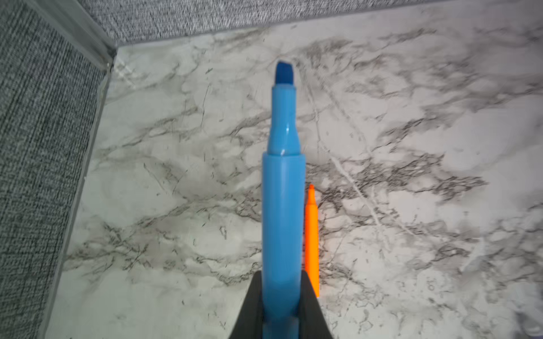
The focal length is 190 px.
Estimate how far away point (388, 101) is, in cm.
28.8
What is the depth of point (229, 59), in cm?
33.2
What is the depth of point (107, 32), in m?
0.375
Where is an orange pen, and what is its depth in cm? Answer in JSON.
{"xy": [312, 211], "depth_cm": 23.1}
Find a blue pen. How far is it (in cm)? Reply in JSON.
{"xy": [283, 159], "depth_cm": 5.6}
